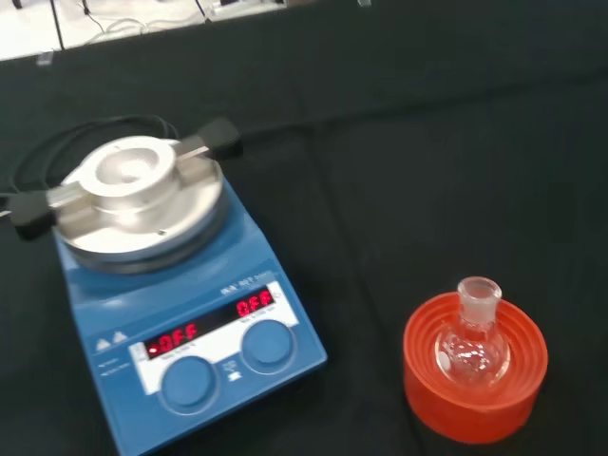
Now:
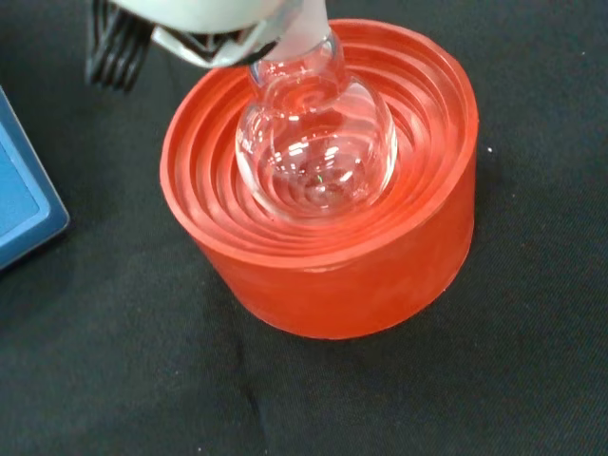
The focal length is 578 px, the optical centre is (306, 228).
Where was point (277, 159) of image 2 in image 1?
[459, 357]
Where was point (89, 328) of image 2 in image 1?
[340, 418]
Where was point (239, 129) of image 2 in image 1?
[442, 342]
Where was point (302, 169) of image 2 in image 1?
[469, 365]
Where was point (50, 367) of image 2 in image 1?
[322, 435]
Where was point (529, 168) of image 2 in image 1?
[559, 375]
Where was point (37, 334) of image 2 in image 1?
[312, 418]
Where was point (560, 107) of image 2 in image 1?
[574, 346]
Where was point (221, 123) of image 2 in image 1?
[424, 332]
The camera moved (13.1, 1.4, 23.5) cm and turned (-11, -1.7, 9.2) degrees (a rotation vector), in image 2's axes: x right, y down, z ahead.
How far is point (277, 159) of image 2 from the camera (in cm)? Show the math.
In image 1: (459, 357)
Lens distortion: small
Corrected for the turn = (459, 357) rotated by (11, 1.7, -9.2) degrees = (484, 218)
Parallax in x = 484 − 277 = 207 px
Pixels from centre = 484 − 306 = 178 px
Depth = (focal length × move right − pixels from centre × move ahead) ÷ parallax = (578 × 13.1 − 178 × 23.5) ÷ 207 = (7571.8 − 4183) ÷ 207 = 3388.8 ÷ 207 = 16.4 cm
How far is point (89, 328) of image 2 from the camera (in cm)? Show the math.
In image 1: (340, 418)
Lens distortion: small
Corrected for the turn = (340, 418) rotated by (11, 1.7, -9.2) degrees = (376, 293)
Parallax in x = 376 − 89 = 287 px
Pixels from centre = 376 − 306 = 70 px
Depth = (focal length × move right − pixels from centre × move ahead) ÷ parallax = (578 × 13.1 − 70 × 23.5) ÷ 287 = (7571.8 − 1645) ÷ 287 = 5926.8 ÷ 287 = 20.7 cm
